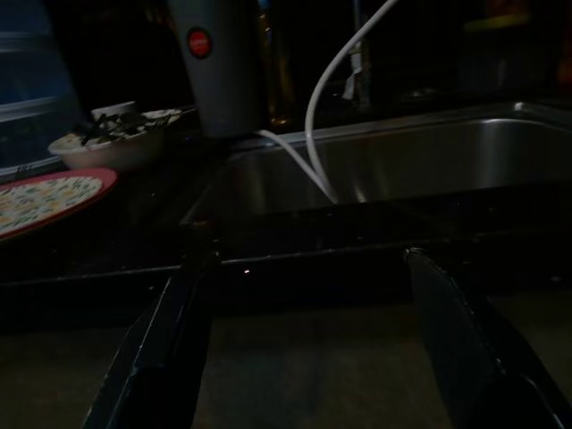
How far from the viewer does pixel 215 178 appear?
0.543 m

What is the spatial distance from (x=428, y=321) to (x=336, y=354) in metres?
0.210

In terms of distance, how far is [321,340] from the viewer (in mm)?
281

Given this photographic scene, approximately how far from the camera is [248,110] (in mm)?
634

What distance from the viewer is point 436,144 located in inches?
24.44

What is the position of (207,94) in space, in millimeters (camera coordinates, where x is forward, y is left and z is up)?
(614, 129, 189)

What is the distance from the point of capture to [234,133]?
63.7 centimetres

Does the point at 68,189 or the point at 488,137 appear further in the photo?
the point at 488,137

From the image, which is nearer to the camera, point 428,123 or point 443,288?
point 443,288

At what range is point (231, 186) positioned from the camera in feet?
1.970

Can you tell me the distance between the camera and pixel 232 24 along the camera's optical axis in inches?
22.81

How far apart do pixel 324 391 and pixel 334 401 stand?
15 millimetres

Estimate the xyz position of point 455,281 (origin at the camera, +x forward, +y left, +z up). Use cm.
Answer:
(8.4, -4.1, -1.8)

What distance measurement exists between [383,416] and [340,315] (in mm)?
116

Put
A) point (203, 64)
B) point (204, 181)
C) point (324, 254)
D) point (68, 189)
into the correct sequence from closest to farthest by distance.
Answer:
point (324, 254), point (68, 189), point (204, 181), point (203, 64)

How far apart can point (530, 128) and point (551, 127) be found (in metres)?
0.030

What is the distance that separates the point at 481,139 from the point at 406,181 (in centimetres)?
13.8

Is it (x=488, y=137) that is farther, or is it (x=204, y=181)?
(x=488, y=137)

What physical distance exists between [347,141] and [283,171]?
0.408ft

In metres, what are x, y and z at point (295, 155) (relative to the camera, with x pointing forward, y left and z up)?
(0.643, -0.021, 0.090)

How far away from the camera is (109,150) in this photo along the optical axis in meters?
0.457

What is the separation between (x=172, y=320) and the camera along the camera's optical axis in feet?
0.243

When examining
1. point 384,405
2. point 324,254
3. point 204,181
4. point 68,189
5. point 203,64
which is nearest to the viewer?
point 324,254
